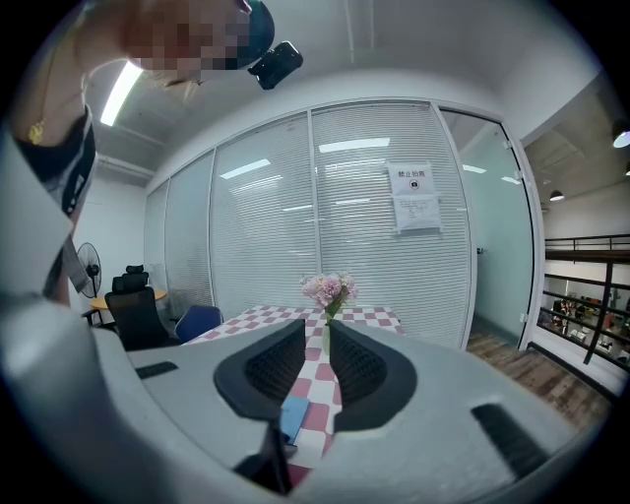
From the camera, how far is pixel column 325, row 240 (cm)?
Around 99.6 cm.

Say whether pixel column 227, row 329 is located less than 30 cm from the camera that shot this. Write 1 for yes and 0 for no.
0

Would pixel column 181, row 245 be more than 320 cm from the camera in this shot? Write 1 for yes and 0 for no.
0

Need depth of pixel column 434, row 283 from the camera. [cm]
Depth: 81.6 cm.

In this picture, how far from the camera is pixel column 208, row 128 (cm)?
Its depth is about 133.2 cm.

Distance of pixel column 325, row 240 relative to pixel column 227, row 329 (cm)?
Roughly 80.8 cm in a straight line.

